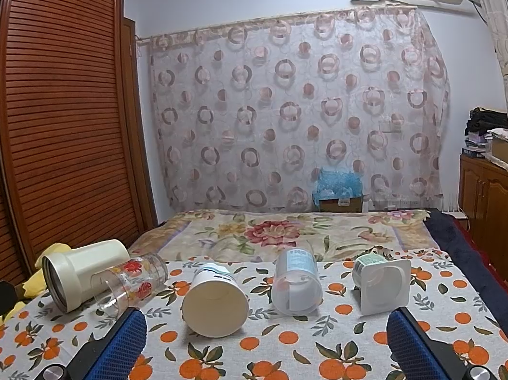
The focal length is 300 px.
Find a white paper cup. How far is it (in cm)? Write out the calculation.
Pixel: (215, 307)
Endpoints: (189, 289), (247, 316)
Apparent size = √((247 − 189)² + (316 − 289)²) = 64 px
True size ≈ 6.9 cm
Distance = focal length × true size ÷ apparent size = 300 × 6.9 ÷ 64 = 32.3 cm
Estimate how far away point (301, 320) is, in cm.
33.1
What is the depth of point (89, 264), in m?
0.382
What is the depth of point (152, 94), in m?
2.180
